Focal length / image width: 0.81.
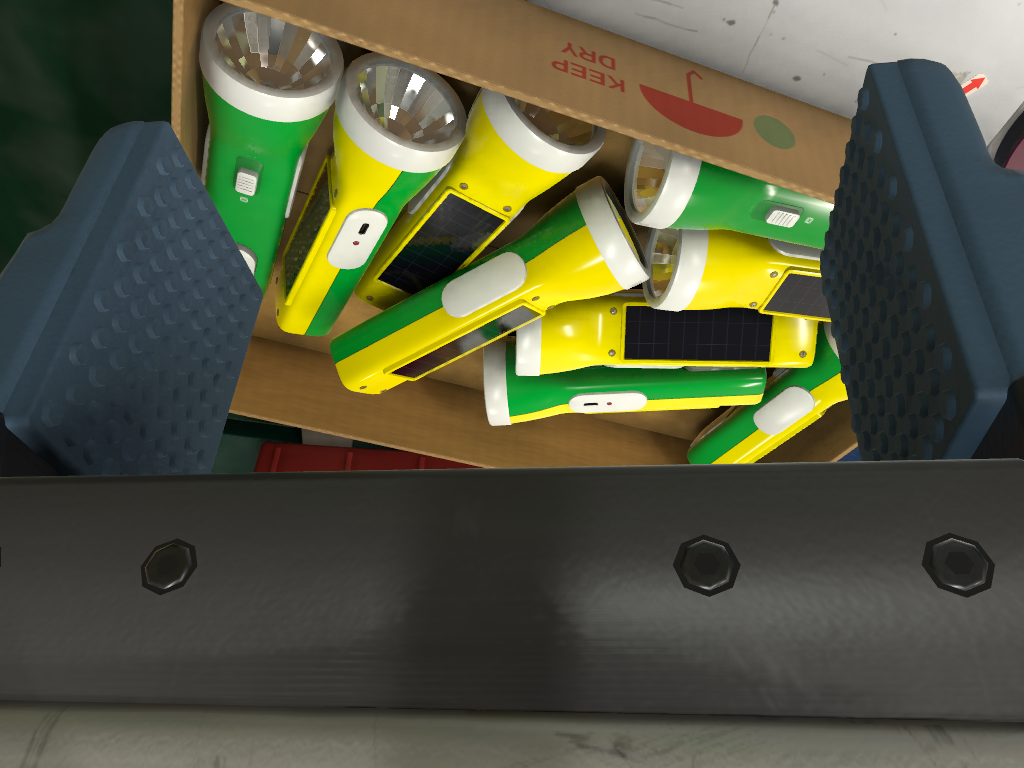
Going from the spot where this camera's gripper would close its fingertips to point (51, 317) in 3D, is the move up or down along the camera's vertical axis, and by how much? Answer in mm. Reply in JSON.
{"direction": "down", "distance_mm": 21}

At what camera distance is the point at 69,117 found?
1.399 ft

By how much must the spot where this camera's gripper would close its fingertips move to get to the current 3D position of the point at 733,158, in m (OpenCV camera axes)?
(0.092, -0.066, 0.222)

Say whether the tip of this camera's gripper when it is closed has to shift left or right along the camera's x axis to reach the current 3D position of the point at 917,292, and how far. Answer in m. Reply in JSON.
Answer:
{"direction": "right", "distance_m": 0.043}

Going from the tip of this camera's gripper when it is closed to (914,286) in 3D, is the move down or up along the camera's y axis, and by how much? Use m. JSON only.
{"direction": "down", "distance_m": 0.018}

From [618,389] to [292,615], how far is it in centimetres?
45.6

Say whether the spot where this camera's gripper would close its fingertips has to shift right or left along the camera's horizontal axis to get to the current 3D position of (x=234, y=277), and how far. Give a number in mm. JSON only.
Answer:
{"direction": "left", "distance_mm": 46}

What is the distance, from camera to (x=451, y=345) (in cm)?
44.5

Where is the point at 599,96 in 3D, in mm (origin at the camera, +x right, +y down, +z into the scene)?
(36, -117, 342)

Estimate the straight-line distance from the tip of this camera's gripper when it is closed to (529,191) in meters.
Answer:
0.260

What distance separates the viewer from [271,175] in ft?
1.282

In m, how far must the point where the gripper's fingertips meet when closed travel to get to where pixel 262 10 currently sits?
0.224

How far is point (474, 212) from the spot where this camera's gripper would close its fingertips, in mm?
281

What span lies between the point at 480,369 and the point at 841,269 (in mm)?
463

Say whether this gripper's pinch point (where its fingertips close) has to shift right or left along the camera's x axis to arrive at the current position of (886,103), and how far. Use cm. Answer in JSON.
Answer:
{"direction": "right", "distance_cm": 4.5}

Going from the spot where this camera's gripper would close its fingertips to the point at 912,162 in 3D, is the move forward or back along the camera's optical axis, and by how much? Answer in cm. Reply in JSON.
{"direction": "back", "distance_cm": 3.3}

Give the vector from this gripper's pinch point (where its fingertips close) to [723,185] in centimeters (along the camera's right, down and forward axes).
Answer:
(9.3, -6.0, 24.3)

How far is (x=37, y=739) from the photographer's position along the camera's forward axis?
6.1cm

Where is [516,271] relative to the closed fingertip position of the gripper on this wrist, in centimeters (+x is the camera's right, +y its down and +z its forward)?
(0.2, -2.8, 29.1)
